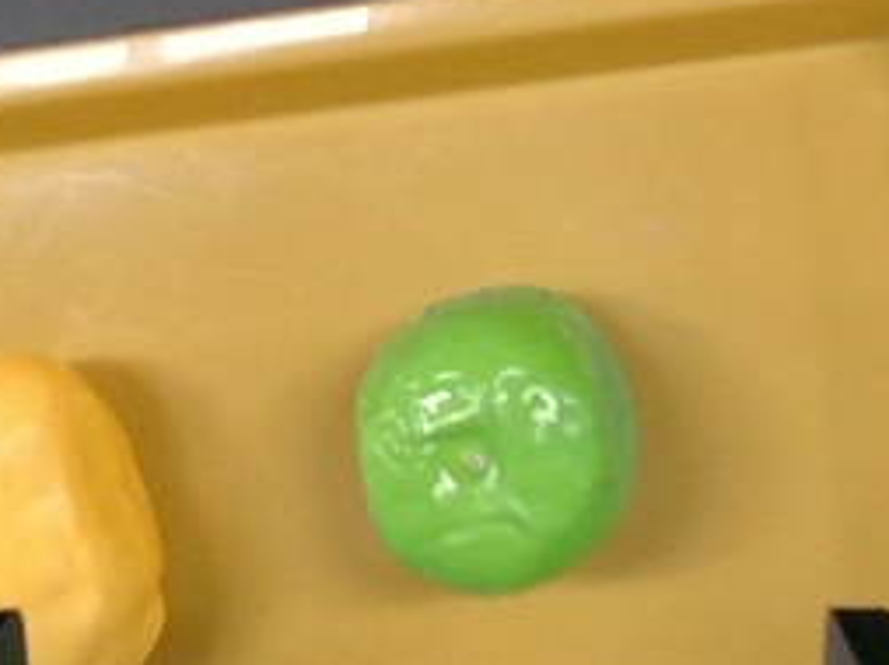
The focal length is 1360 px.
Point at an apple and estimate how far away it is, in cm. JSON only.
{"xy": [498, 435], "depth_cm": 30.5}
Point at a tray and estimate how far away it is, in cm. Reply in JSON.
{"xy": [407, 33], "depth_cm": 35.5}
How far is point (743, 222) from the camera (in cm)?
36.8
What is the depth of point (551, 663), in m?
0.371
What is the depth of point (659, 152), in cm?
37.1
